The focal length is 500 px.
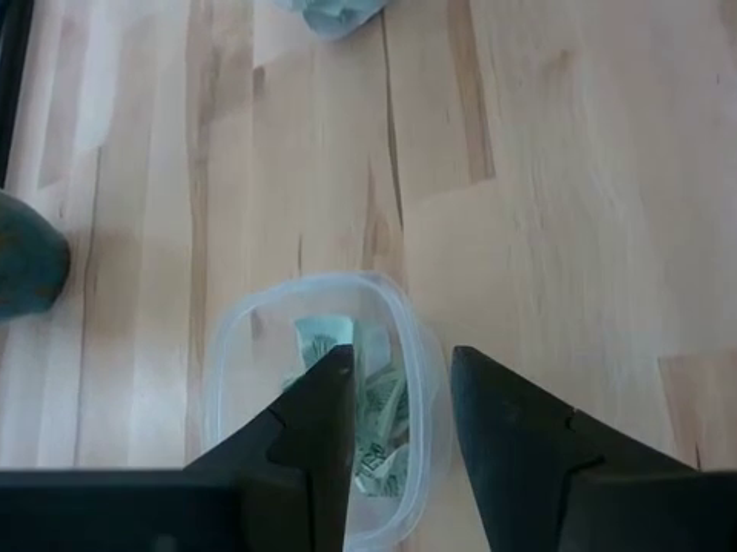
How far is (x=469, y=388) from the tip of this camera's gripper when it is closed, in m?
0.021

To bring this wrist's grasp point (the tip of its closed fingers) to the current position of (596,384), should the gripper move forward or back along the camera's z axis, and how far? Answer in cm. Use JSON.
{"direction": "forward", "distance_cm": 6.0}

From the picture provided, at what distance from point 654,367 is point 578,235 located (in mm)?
52

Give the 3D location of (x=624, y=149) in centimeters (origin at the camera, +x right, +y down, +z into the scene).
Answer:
(9.4, -4.7, 18.4)

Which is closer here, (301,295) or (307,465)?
(307,465)

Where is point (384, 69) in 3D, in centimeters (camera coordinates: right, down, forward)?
(0.8, -10.2, 24.7)

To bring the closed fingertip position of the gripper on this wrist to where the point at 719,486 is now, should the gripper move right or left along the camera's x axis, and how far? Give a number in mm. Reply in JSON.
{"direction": "right", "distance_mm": 18}

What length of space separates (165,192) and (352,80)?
13.7 centimetres

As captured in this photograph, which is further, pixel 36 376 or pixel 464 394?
pixel 36 376

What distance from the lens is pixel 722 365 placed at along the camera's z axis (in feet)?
0.508

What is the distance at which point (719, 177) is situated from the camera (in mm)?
168

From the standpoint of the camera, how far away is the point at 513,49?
21.6cm

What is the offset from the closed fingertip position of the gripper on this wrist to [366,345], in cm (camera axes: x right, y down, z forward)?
(-0.9, 0.9, 10.2)

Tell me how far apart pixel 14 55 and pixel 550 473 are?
1.836 ft

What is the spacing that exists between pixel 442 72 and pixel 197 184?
15.4 cm

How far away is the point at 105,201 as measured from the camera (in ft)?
1.093

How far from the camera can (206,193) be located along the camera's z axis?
11.27 inches

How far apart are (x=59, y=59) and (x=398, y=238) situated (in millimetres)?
375

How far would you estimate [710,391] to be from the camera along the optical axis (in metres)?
0.155

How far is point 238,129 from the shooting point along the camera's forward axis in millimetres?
287

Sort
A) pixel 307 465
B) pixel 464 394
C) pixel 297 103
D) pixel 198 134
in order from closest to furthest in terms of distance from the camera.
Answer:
pixel 307 465
pixel 464 394
pixel 297 103
pixel 198 134

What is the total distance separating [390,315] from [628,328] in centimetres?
9.0

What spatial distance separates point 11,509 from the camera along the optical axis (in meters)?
0.035

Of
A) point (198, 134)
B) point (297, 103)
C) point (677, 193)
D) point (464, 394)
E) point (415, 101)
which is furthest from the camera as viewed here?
point (198, 134)

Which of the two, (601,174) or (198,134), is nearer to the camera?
(601,174)

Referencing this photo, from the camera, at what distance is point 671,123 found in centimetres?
17.9

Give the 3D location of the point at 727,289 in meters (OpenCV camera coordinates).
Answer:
(0.114, 0.004, 0.159)
